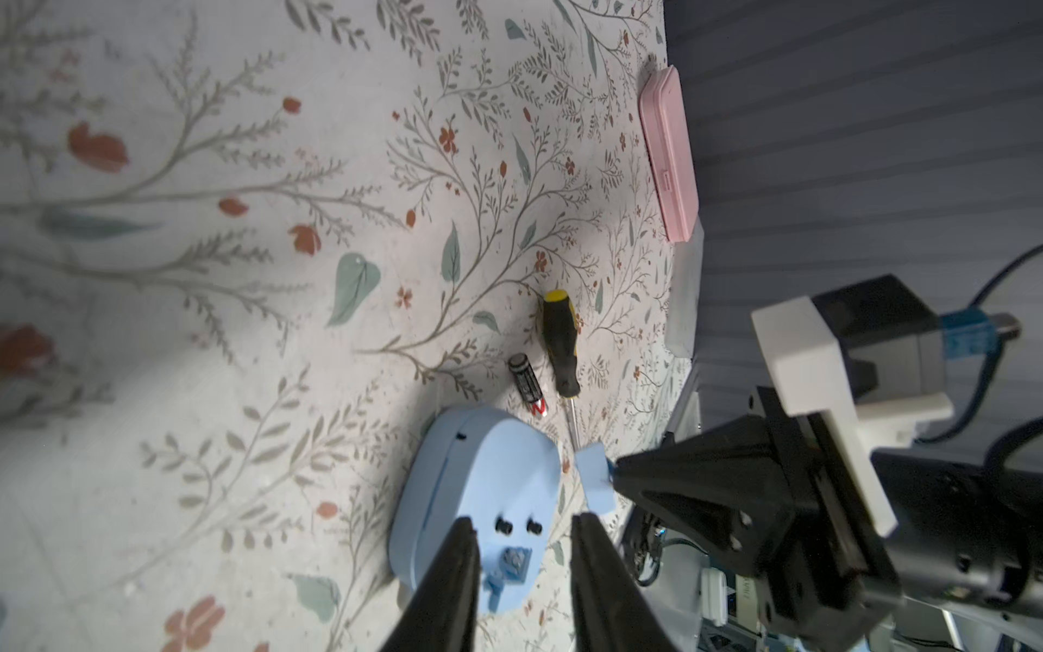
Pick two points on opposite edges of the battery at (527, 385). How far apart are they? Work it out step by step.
Actual span ≈ 4.7 cm
Edges: (515, 355), (541, 416)
Span in the image = √((541 − 515)² + (416 − 355)²) = 66 px
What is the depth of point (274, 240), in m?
0.13
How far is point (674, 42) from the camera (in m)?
0.54
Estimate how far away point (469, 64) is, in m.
0.21
